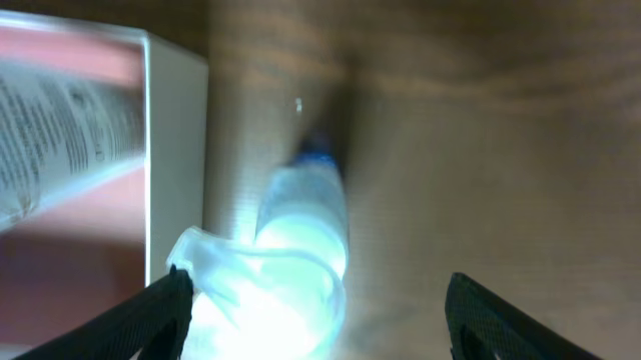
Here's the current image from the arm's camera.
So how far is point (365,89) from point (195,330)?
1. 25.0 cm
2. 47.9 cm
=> 1
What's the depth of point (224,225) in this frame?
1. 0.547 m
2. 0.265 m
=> 2
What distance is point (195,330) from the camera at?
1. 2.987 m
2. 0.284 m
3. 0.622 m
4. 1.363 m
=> 2
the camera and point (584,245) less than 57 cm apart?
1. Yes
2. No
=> 1
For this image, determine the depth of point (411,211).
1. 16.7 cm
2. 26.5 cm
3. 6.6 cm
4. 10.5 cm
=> 2
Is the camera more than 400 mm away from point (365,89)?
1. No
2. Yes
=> 1
